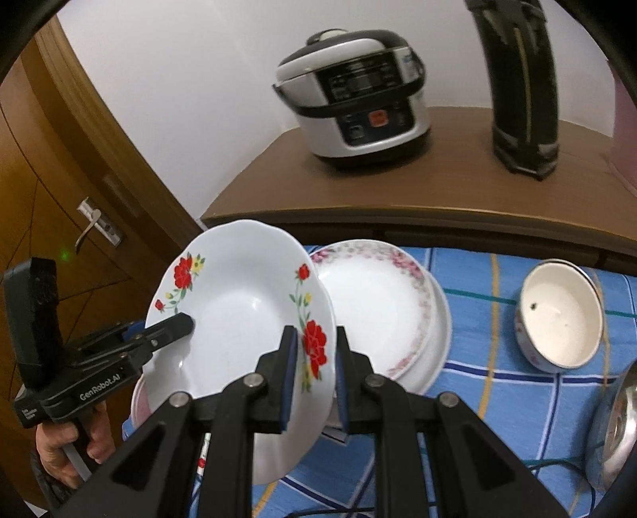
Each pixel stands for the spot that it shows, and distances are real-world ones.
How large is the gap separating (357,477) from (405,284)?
18.6 cm

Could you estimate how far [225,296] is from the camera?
6.79 inches

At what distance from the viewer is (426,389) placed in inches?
6.71

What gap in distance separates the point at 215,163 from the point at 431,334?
53.5 centimetres

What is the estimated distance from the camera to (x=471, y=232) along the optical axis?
0.24m

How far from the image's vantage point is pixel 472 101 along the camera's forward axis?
0.36 m

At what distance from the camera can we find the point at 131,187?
1.094 feet

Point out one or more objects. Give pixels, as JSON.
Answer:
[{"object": "small cream bowl", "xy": [561, 314]}, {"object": "steel lid", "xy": [617, 418]}, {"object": "wooden door", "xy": [59, 206]}]

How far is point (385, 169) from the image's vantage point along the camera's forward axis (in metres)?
0.32

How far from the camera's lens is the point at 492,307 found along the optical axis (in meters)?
0.19

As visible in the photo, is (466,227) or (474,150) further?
(474,150)

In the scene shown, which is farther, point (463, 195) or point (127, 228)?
point (127, 228)

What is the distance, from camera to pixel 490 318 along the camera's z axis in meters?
0.18

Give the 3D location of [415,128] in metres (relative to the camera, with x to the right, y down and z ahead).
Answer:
(0.143, -0.195, 0.269)

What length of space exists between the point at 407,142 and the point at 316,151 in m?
0.14

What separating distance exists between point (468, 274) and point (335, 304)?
0.493ft

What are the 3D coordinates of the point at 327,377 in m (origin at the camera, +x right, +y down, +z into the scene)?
(0.007, 0.045, 0.098)

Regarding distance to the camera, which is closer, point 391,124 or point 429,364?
point 429,364
